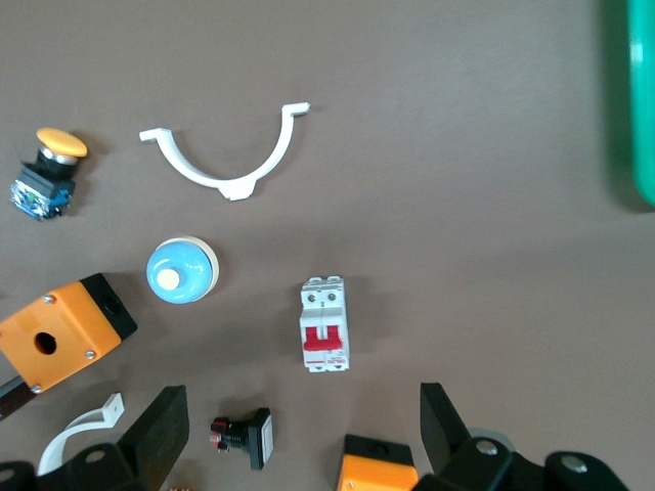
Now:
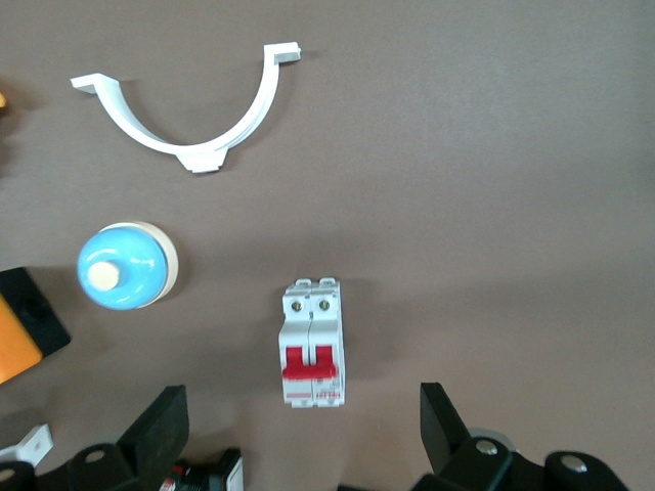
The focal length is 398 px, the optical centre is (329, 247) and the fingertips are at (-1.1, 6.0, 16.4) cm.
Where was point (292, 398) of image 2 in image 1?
[310, 364]
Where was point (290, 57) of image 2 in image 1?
[302, 113]
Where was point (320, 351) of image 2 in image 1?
[330, 329]
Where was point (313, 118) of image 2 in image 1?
[320, 155]
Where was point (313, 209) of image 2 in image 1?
[321, 224]
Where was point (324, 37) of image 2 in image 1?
[327, 94]
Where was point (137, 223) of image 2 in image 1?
[188, 238]
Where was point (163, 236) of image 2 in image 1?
[207, 247]
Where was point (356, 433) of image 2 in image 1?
[359, 392]
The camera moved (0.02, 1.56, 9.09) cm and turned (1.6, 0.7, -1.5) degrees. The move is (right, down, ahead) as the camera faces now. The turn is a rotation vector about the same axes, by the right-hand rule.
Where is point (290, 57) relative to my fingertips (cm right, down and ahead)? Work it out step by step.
Same point in image 1: (302, 113)
Lens distortion: small
Corrected for the turn = (302, 113) rotated by (-1.6, -0.7, 1.5) degrees = (301, 124)
Shift in y = 124 - 57 = 67 px
Pixels from centre = 124 - 247 = -123 px
Depth = (focal length · move down - pixels from centre · move ahead) / shift = (398 · 1.56 - (-123) · 9.09) / 67 = (620.88 - (-1118.07)) / 67 = 1738.95 / 67 = 26.0 cm
Right of the camera = (x - centre x) · depth / focal length = (290 - 329) · 26.0 / 398 = -2.5 cm
Down from the camera = (y - centre y) · depth / focal length = (57 - 247) · 26.0 / 398 = -12.4 cm
From the fingertips = (right, down, depth) - fingertips = (-2.5, -12.4, 26.0) - (-1.1, 6.0, 16.4) = (-1.4, -18.4, 9.6) cm
Would the fingertips close on that exact spot? no
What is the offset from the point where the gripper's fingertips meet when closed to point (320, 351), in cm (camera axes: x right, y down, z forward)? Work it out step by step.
Same point in image 1: (330, 329)
Lens distortion: small
Corrected for the turn = (330, 329) rotated by (-1.6, -0.7, 1.5) degrees = (323, 341)
Shift in y = 341 - 351 = -10 px
Pixels from centre = 341 - 247 = 94 px
Depth = (focal length · move down - pixels from centre · move ahead) / shift = (398 · 1.56 - 94 · 9.09) / (-10) = (620.88 - 854.46) / (-10) = -233.58 / (-10) = 23.4 cm
Right of the camera = (x - centre x) · depth / focal length = (320 - 329) · 23.4 / 398 = -0.5 cm
Down from the camera = (y - centre y) · depth / focal length = (351 - 247) · 23.4 / 398 = 6.1 cm
From the fingertips = (right, down, depth) - fingertips = (-0.5, 6.1, 23.4) - (-1.1, 6.0, 16.4) = (0.6, 0.1, 7.0) cm
Would the fingertips close on that exact spot? no
